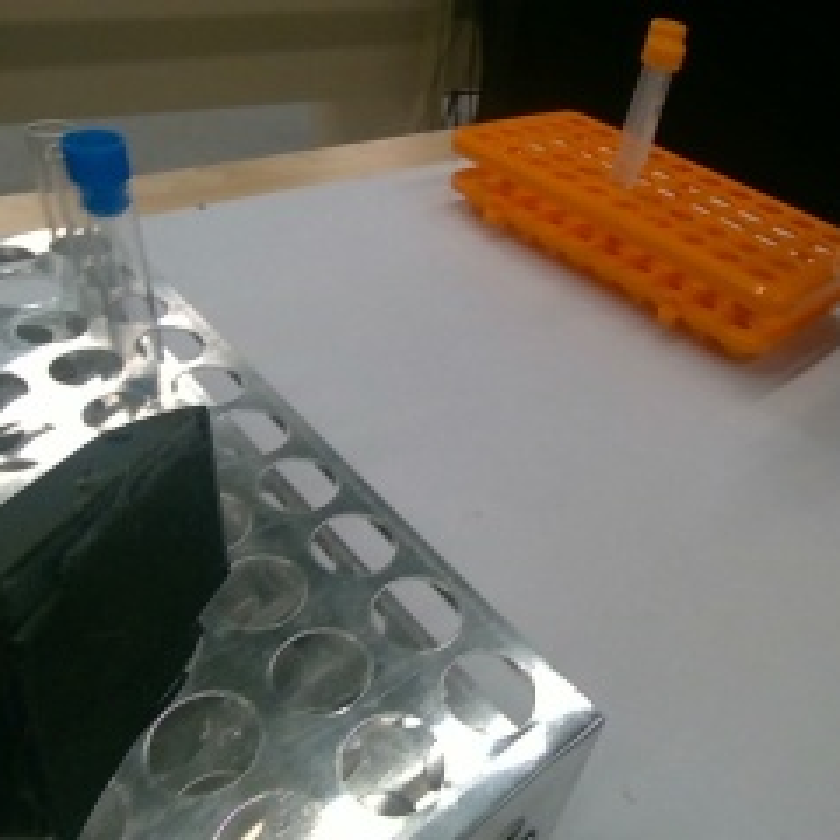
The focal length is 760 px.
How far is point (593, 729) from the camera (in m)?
0.15
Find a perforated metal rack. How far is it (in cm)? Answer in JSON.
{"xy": [372, 719], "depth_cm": 14.1}
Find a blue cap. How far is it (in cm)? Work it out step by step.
Position in the image: (96, 148)
Edge pixels: (90, 131), (107, 216)
Size in pixels = √((107 - 90)² + (216 - 131)²) = 87 px
Physical size ≈ 2.2 cm
Distance from the camera = focal length · physical size / size in pixels = 760 · 2.2 / 87 = 19.2 cm
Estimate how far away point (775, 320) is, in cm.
39.6
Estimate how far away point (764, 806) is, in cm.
21.7
